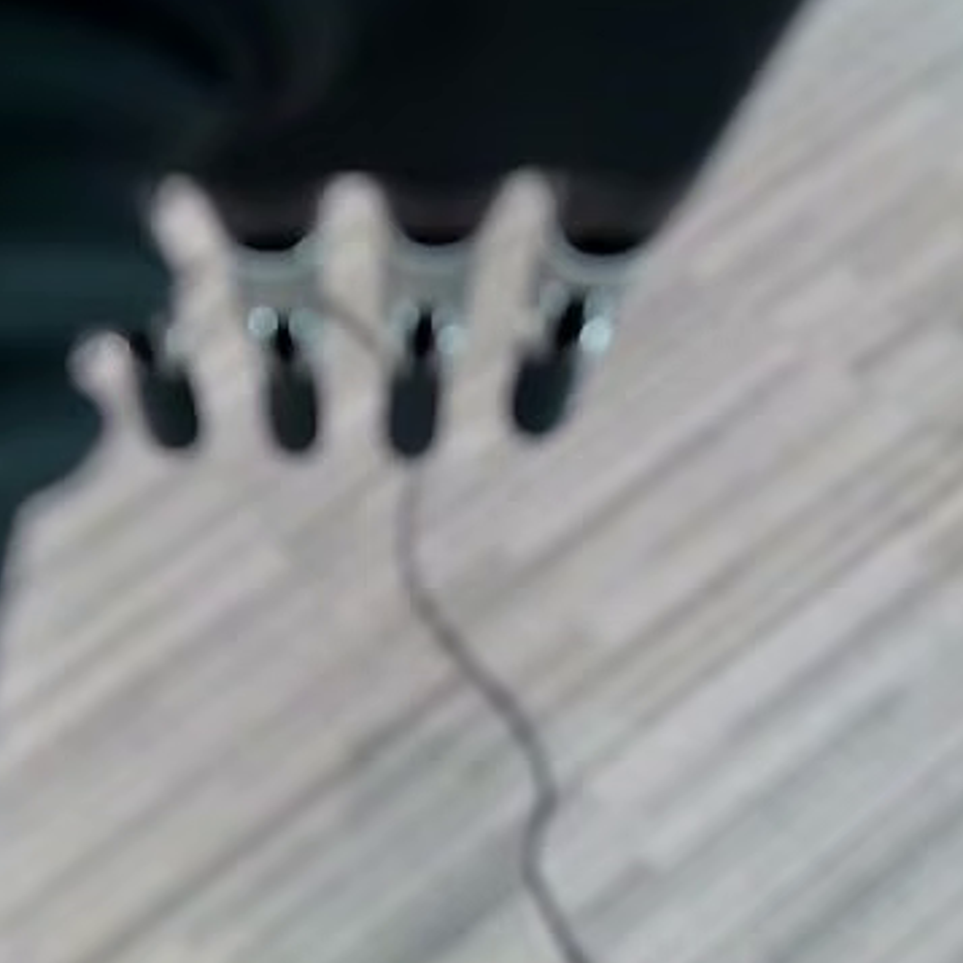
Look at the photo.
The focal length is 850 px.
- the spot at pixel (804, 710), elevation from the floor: 0.0 cm.
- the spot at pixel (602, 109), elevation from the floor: 56.9 cm.
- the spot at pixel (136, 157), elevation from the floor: 58.0 cm.
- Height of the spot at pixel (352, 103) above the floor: 57.4 cm.
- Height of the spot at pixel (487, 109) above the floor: 57.1 cm.
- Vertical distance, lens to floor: 62.0 cm.
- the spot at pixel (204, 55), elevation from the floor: 58.4 cm.
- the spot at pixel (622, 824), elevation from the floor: 0.0 cm.
